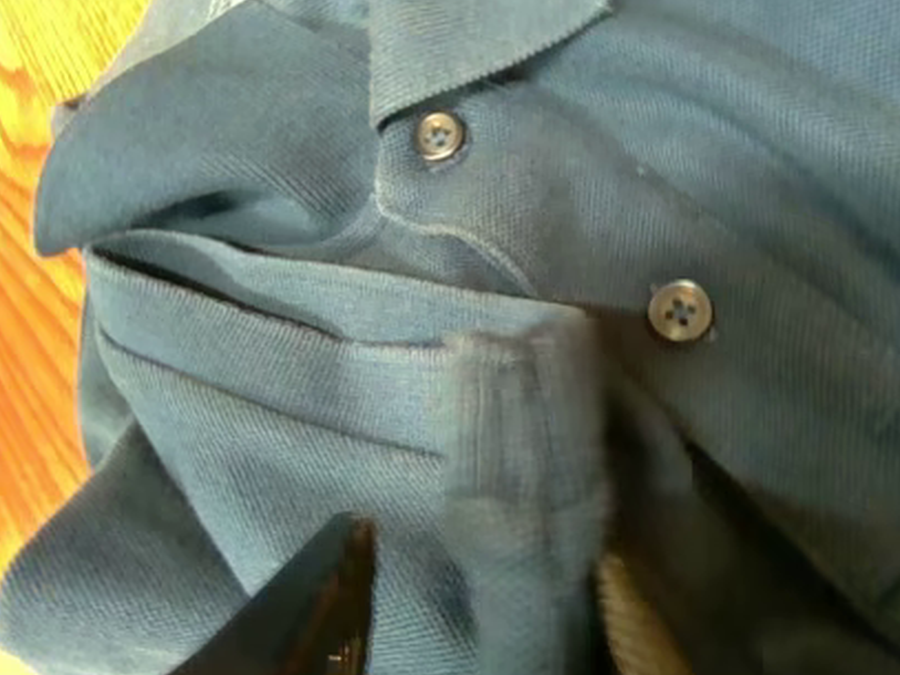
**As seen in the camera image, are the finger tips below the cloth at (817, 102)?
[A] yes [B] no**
A

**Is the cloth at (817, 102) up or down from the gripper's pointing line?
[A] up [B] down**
A

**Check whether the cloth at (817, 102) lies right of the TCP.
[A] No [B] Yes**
B

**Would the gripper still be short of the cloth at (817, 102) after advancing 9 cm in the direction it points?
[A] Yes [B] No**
B

